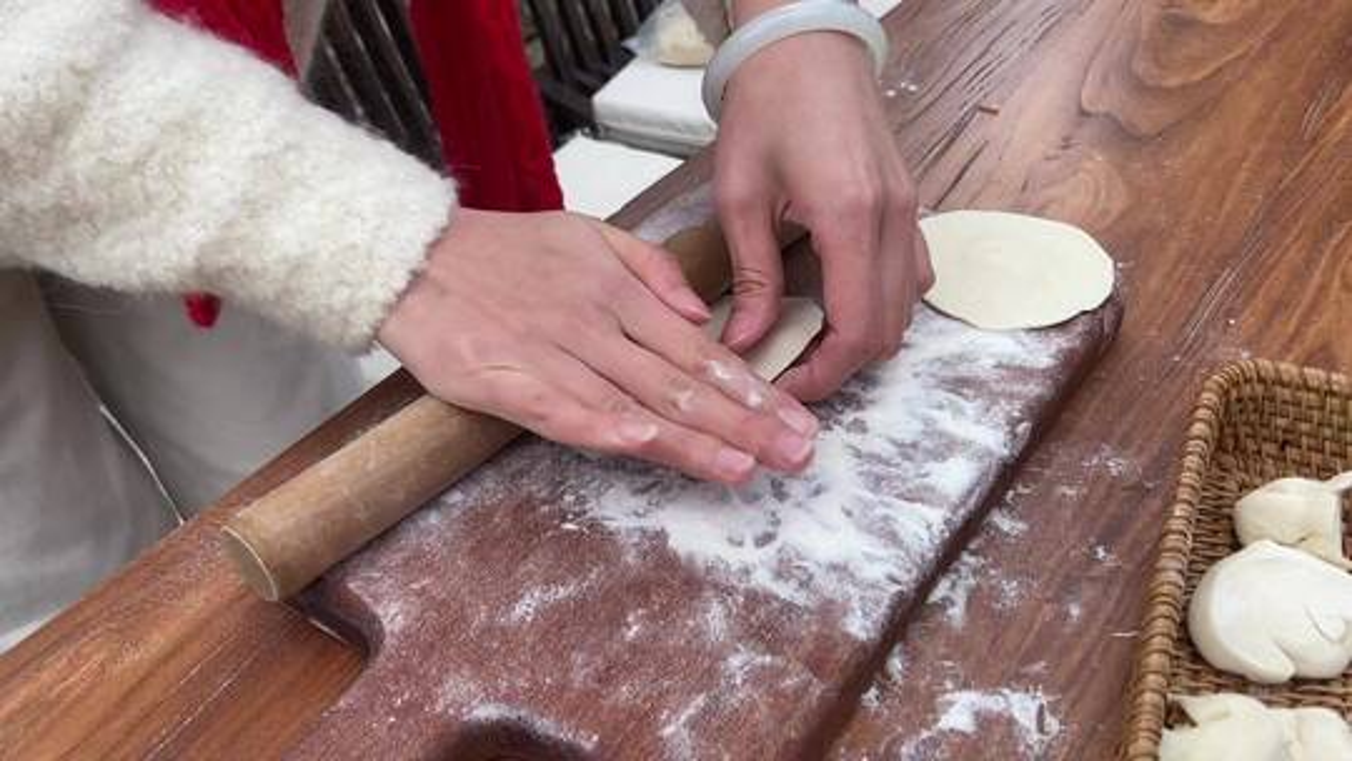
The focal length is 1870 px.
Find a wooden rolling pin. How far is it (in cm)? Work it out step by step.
Pixel: (394, 469)
Opposite edges: (239, 569), (724, 249)
Size in pixels = √((724 − 239)² + (569 − 249)²) = 581 px
Actual size ≈ 24.0 cm
Distance = focal length × actual size ÷ size in pixels = 1870 × 24.0 ÷ 581 = 77.2 cm
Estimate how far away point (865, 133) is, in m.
0.830
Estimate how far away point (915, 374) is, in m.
0.846
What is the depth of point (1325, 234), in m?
0.950
